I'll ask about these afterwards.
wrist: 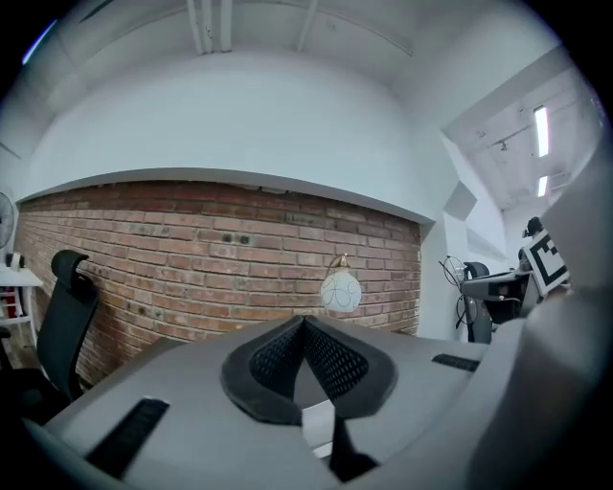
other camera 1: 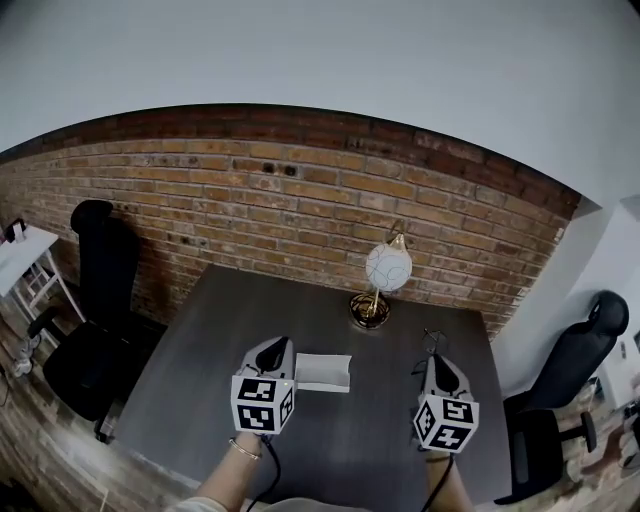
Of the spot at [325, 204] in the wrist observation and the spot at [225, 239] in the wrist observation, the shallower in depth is the spot at [225, 239] in the wrist observation.
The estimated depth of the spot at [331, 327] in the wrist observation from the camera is 89 mm.
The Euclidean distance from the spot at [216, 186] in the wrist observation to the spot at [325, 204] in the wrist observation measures 491 mm.
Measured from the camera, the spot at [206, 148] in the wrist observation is 419 mm away.
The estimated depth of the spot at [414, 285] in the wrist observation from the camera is 759 mm.
